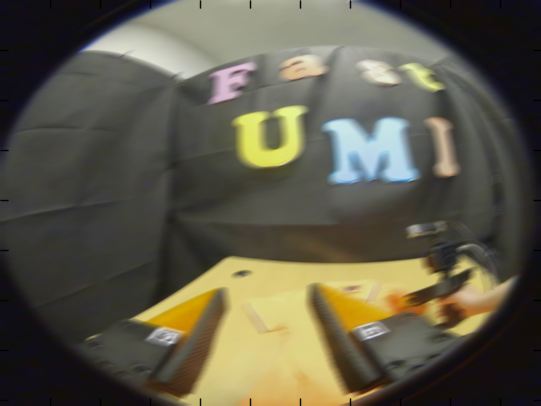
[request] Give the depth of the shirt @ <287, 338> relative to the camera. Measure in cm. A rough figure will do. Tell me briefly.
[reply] 34 centimeters or so.
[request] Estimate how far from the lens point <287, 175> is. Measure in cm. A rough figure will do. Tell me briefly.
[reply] Roughly 92 centimeters from the viewpoint.
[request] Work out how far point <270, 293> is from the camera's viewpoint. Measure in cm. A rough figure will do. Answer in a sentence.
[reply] It's 58 centimeters away.
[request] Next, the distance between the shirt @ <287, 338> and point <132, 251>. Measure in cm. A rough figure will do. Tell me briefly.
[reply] About 109 centimeters.
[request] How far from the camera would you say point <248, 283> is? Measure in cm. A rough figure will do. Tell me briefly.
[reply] Maybe 66 centimeters.
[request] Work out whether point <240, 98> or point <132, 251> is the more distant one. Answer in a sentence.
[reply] It would be point <240, 98>.
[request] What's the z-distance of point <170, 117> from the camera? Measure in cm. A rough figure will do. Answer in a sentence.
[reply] It's 127 centimeters away.
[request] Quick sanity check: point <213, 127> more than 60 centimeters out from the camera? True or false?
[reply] true
